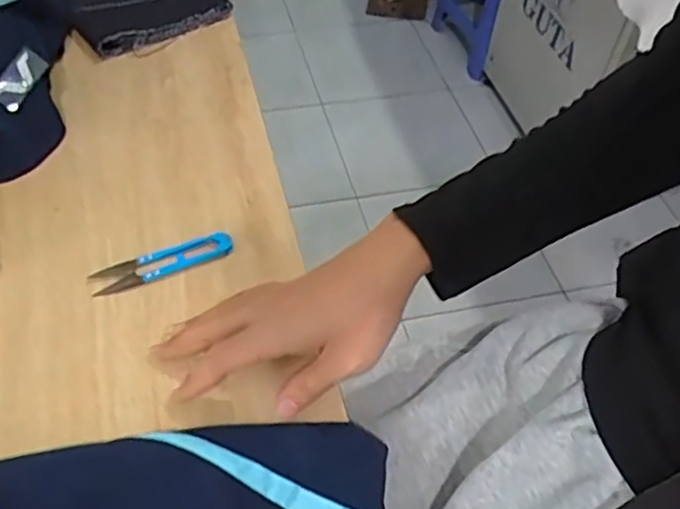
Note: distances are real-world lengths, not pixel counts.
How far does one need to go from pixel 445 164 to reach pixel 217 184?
1.59 m

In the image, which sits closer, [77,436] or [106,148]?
[77,436]

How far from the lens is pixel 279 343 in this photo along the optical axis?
0.43 metres

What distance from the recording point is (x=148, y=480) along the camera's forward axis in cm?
41.2

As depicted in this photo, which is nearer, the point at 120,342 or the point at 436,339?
the point at 120,342

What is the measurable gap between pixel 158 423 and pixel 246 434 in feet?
0.22

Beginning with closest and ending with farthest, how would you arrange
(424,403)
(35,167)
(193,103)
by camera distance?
(424,403) → (35,167) → (193,103)

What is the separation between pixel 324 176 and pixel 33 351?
147.0 centimetres

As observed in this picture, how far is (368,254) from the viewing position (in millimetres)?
440

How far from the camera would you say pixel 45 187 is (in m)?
0.62

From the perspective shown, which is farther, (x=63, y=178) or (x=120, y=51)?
(x=120, y=51)

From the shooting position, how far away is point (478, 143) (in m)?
2.18

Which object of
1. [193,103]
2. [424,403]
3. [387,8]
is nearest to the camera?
[424,403]

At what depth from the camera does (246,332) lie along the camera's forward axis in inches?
17.44

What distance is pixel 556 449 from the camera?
0.40 meters

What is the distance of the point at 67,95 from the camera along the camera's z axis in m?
0.69

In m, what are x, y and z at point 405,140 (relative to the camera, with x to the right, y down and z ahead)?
(0.201, -0.351, 2.092)

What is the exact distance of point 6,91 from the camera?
630 mm

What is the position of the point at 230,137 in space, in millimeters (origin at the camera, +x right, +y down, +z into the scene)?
(-110, -116, 667)

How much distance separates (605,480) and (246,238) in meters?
0.34

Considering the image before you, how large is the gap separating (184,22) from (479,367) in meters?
0.53

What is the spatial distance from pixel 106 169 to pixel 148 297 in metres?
0.17

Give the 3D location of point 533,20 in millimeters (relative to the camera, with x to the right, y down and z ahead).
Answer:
(491, -593, 1747)
